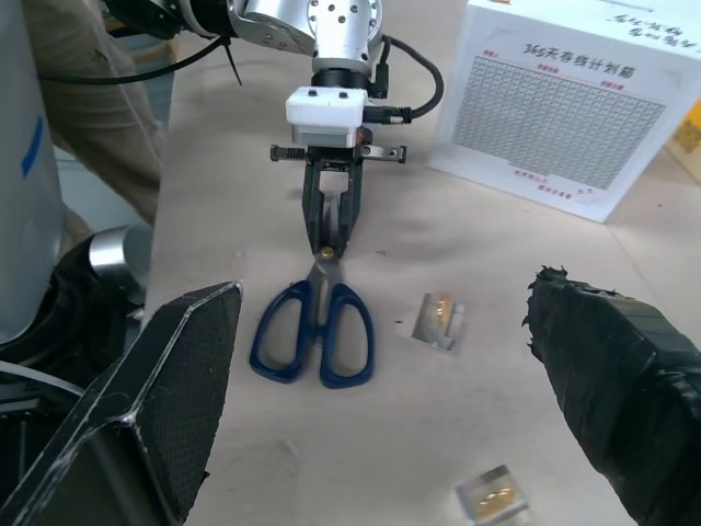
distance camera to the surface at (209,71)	48 centimeters
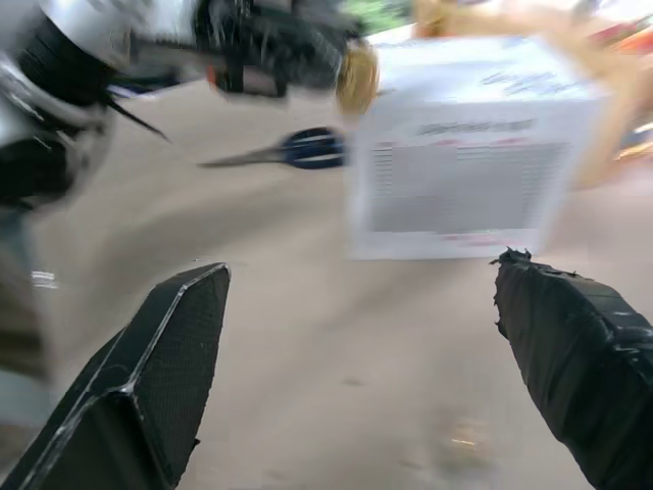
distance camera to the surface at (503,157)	28 centimeters
